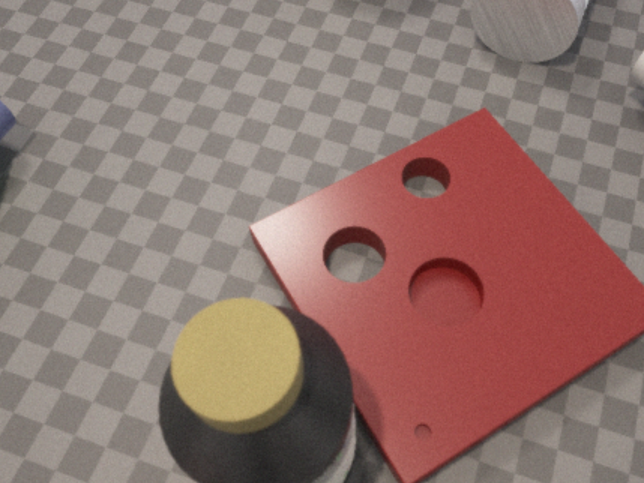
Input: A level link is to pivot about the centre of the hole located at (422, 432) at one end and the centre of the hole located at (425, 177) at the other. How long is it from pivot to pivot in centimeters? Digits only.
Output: 11.1
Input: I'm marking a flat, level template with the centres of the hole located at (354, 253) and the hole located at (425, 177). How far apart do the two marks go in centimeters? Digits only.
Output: 5.0
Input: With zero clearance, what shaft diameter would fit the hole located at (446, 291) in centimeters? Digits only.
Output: 3.1
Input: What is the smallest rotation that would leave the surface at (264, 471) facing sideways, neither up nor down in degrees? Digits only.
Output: 33
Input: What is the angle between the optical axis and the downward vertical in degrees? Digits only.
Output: 28
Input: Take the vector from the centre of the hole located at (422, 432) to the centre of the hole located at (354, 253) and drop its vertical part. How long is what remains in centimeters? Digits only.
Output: 7.7
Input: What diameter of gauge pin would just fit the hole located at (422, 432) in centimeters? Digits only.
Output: 0.6
